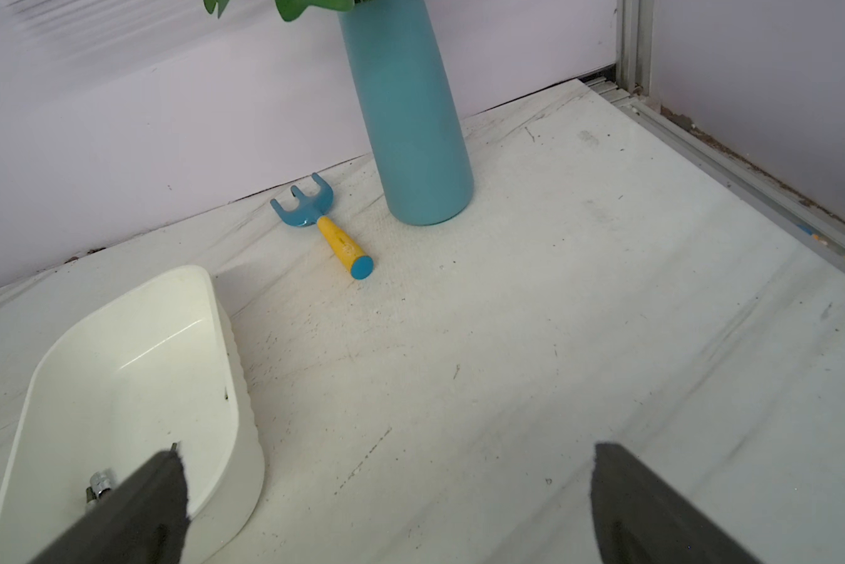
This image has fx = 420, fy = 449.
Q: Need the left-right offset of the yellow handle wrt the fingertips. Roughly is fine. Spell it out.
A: Four centimetres to the left.
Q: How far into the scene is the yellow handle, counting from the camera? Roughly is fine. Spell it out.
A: Forty-two centimetres.
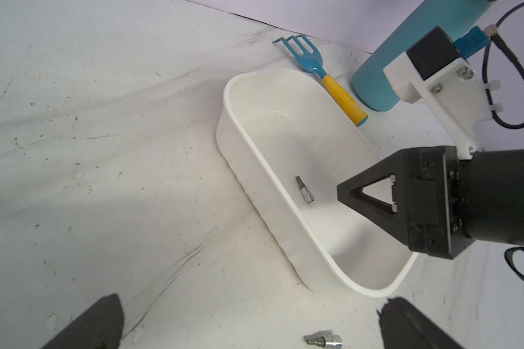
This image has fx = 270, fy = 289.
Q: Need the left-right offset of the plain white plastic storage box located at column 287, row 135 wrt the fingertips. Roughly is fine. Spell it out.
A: Four centimetres to the right.
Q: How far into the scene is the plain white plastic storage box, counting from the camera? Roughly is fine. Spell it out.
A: Thirty-eight centimetres.
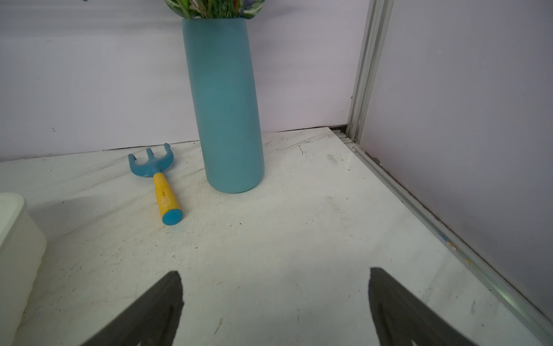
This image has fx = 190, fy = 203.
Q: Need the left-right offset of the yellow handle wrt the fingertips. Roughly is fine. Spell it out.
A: Fourteen centimetres to the left.
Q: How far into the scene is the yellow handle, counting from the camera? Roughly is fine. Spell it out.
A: Twenty-six centimetres.
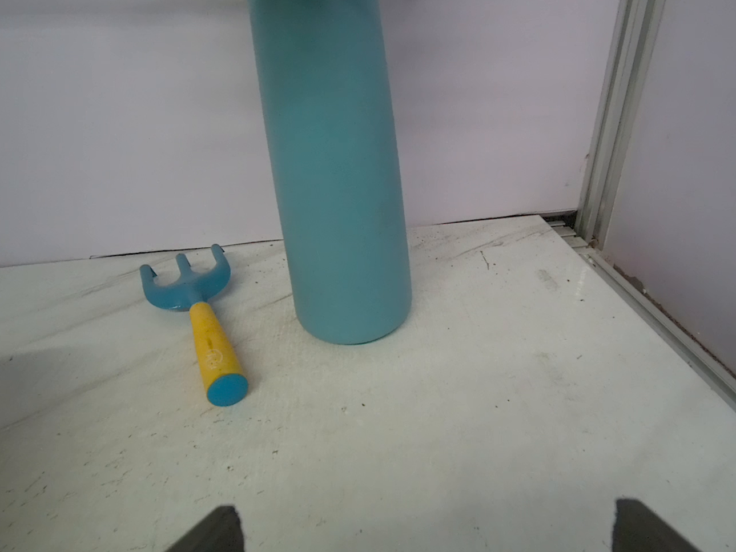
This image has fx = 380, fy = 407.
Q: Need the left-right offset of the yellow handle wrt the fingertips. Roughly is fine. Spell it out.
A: Thirteen centimetres to the left.
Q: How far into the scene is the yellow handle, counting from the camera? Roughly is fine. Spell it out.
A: Twenty-five centimetres.
